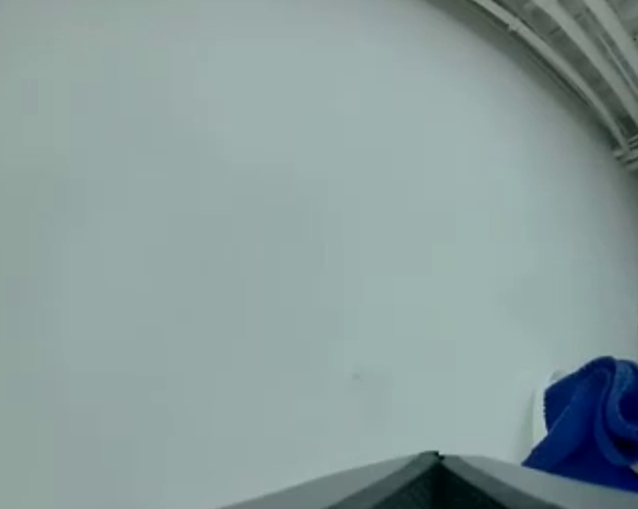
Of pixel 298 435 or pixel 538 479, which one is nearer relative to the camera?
pixel 538 479

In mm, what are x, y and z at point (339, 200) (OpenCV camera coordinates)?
(47, -136, 779)

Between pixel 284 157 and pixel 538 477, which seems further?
pixel 284 157

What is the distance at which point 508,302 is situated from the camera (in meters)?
0.87

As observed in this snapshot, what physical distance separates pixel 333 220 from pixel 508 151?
2.765 ft

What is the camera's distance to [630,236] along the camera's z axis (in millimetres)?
1439

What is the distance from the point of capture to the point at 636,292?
1.32 meters

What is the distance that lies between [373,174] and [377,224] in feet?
0.48

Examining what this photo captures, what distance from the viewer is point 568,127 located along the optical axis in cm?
135.8

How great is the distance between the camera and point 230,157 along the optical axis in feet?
2.38

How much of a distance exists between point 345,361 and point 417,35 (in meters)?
1.20

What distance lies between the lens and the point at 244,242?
0.69 metres

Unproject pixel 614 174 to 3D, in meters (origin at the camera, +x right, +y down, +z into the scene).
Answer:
(2.053, -0.711, 1.526)

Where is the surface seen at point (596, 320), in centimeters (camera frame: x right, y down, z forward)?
(134.0, 29.2, 105.1)

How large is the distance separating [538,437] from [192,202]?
1.16 metres

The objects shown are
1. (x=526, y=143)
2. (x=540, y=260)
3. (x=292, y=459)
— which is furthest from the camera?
(x=526, y=143)

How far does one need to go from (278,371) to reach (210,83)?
70.0 cm

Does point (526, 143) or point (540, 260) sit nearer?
point (540, 260)

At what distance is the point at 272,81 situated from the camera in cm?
80.7

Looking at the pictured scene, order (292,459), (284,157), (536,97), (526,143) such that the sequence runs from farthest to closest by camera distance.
1. (536,97)
2. (526,143)
3. (284,157)
4. (292,459)

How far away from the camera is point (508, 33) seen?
1297mm

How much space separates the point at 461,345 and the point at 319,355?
0.42 m

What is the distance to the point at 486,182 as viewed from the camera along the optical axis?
96.8 centimetres
